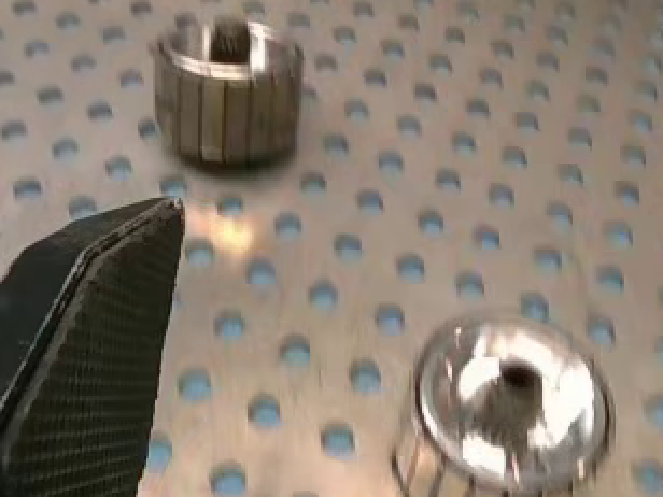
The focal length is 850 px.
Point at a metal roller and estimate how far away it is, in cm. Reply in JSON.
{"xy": [229, 76], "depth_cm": 19.1}
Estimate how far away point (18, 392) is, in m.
0.063
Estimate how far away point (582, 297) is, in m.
0.196
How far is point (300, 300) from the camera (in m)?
0.188
